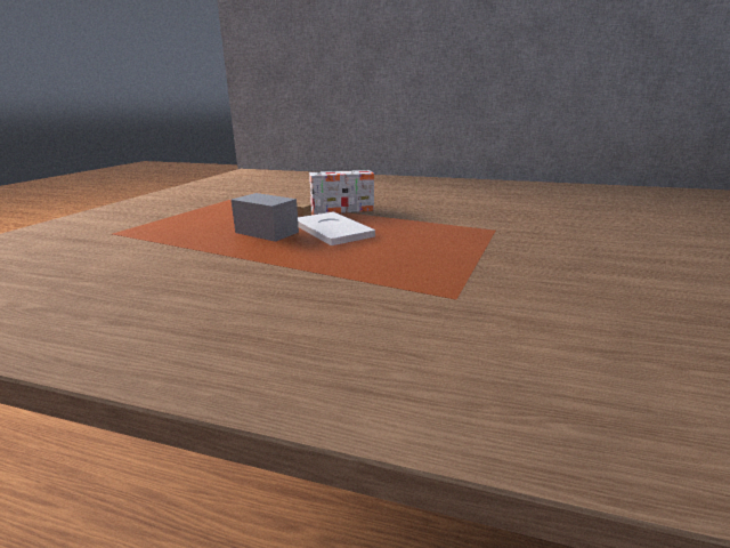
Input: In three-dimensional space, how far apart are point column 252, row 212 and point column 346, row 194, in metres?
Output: 0.198
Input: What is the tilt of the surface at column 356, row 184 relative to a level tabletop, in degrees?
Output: 90
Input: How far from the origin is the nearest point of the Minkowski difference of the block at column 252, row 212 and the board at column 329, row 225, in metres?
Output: 0.012
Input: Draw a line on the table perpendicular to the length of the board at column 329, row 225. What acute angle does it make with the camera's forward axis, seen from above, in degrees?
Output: 57
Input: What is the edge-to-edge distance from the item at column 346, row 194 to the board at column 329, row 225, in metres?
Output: 0.030
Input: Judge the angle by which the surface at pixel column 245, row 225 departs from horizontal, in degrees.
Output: 90
